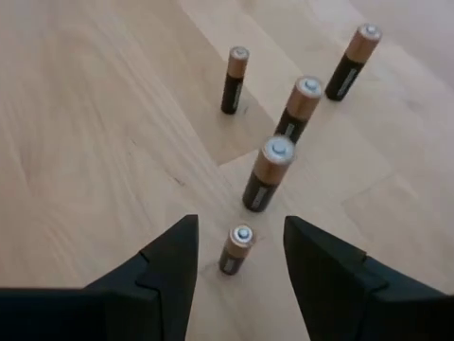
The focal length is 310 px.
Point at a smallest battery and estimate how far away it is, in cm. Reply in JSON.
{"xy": [241, 238], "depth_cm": 10.5}
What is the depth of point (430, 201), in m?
0.17
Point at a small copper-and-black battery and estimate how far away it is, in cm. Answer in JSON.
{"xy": [238, 52], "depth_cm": 15.0}
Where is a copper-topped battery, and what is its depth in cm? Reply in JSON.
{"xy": [367, 36], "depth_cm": 16.1}
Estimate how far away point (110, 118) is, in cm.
17.6
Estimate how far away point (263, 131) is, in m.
0.18
